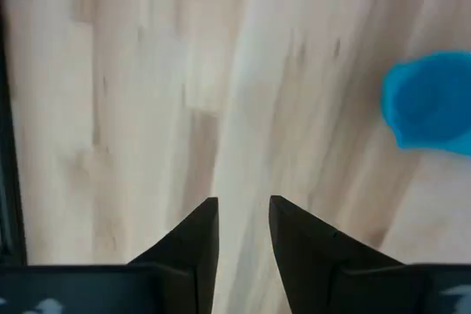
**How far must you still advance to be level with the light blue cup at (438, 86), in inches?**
4.5

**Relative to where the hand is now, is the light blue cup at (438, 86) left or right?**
right

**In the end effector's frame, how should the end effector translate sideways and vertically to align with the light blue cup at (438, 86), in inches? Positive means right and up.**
6.0, 1.4

